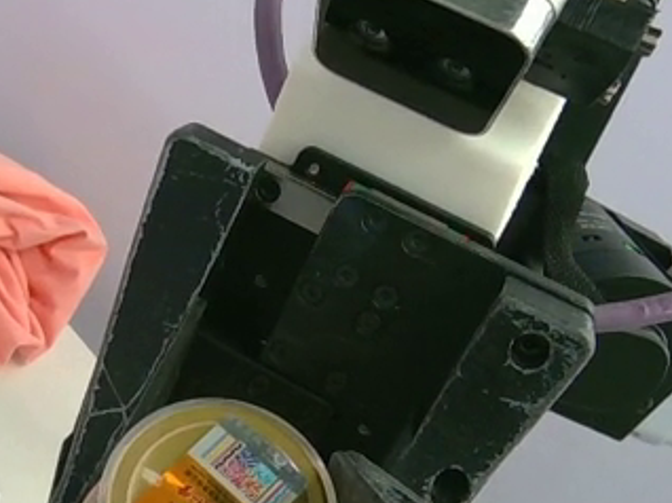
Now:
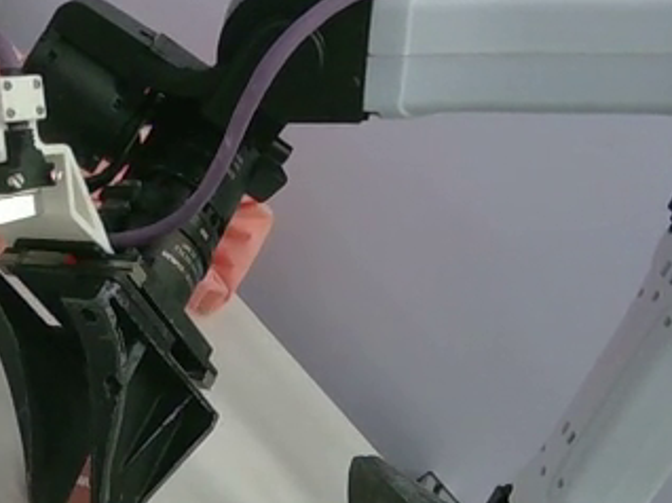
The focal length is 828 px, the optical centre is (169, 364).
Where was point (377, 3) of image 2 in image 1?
moved
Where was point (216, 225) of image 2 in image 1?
moved
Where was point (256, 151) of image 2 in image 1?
moved
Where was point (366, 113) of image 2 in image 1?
moved
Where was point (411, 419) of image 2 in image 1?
hidden
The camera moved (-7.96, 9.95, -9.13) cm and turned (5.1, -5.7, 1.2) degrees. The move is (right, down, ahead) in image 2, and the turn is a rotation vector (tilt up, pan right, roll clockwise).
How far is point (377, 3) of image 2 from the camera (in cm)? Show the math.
In image 1: it moved, so can't triangulate
Depth ≈ 32.9 cm
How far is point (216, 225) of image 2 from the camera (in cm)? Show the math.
In image 1: it moved, so can't triangulate
Depth ≈ 38.2 cm
